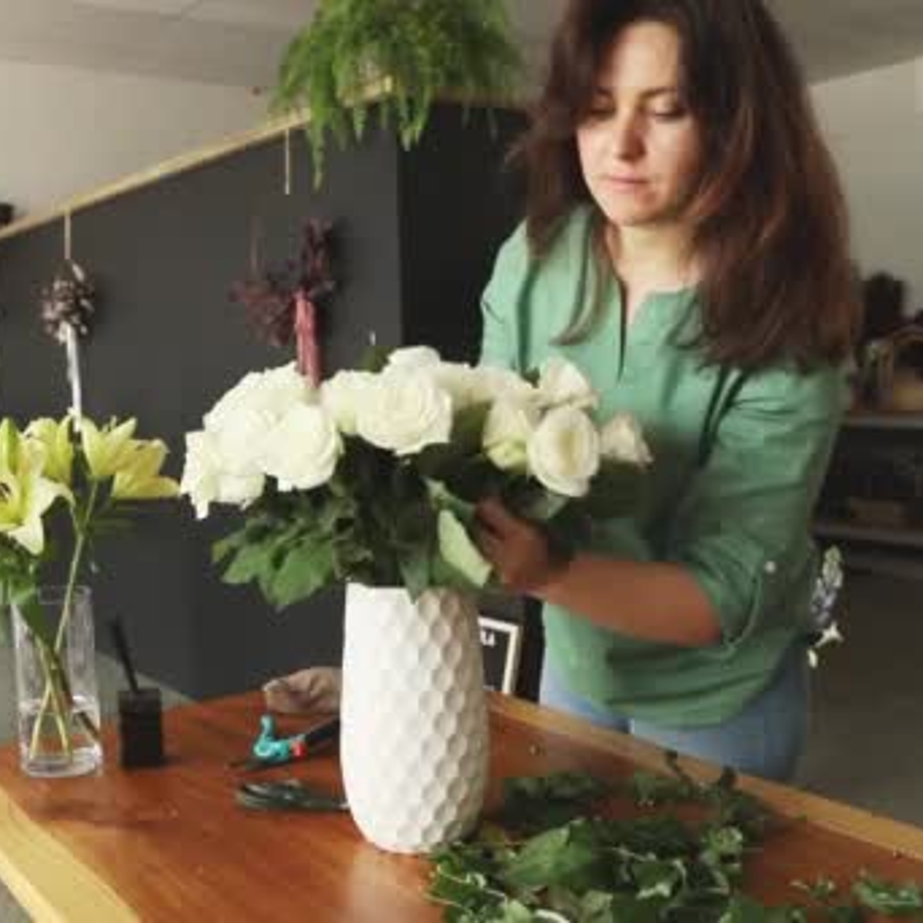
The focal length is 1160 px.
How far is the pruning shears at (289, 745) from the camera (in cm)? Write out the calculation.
Opposite edges: (238, 765), (338, 720)
Real size across the line of sight ≈ 11.3 cm
Apparent size = √((338 − 238)² + (765 − 720)²) = 110 px
Depth = focal length × real size / apparent size = 1160 × 11.3 / 110 = 119.2 cm
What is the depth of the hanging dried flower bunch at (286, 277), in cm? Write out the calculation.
Opposite edges: (336, 225), (254, 322)
Real size across the line of sight ≈ 34.3 cm
Apparent size = √((336 − 254)² + (322 − 225)²) = 127 px
Depth = focal length × real size / apparent size = 1160 × 34.3 / 127 = 313.3 cm
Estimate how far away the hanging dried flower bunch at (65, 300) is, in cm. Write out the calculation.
Opposite edges: (77, 262), (77, 338)
Real size across the line of sight ≈ 29.9 cm
Apparent size = 338 − 262 = 76 px
Depth = focal length × real size / apparent size = 1160 × 29.9 / 76 = 456.4 cm
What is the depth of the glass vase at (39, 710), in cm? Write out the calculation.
Opposite edges: (71, 592), (79, 775)
Real size across the line of sight ≈ 18.9 cm
Apparent size = √((79 − 71)² + (775 − 592)²) = 183 px
Depth = focal length × real size / apparent size = 1160 × 18.9 / 183 = 119.8 cm
